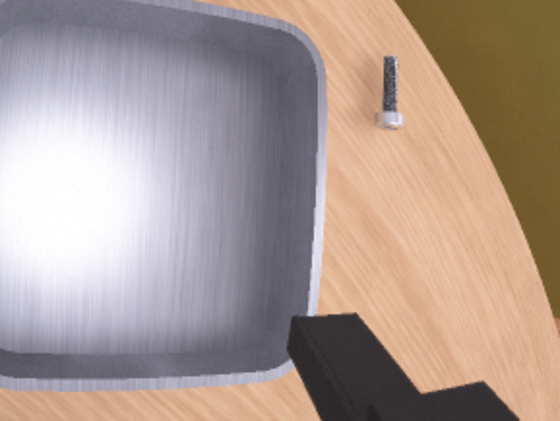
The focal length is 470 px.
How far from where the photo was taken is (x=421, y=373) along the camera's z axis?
398mm

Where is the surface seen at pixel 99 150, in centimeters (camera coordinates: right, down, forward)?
(-10.3, -3.6, 25.6)

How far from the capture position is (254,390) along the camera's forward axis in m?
0.313

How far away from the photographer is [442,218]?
1.324 feet

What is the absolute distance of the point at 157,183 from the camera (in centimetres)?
27.4

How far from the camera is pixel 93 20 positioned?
24.2 cm

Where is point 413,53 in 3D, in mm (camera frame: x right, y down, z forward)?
(123, -134, 389)

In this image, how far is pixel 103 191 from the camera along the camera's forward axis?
25.7 cm

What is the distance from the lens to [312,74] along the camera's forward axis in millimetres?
282

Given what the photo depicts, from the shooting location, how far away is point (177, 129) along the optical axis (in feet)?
0.917
